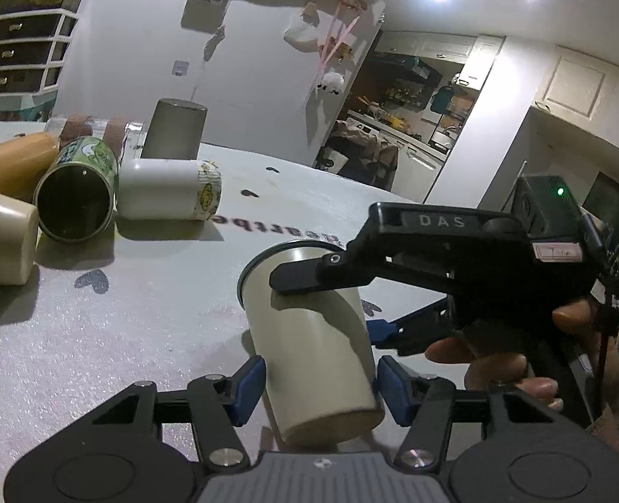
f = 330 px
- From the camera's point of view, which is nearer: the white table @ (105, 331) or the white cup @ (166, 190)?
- The white table
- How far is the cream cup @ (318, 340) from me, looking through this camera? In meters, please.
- Around 0.143 meters
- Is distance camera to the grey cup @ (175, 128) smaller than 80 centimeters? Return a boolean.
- True
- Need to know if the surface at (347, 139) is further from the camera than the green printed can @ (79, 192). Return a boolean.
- True
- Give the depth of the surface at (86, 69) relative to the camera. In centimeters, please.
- Around 85.7 centimeters
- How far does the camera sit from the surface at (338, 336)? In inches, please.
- Around 5.7 inches
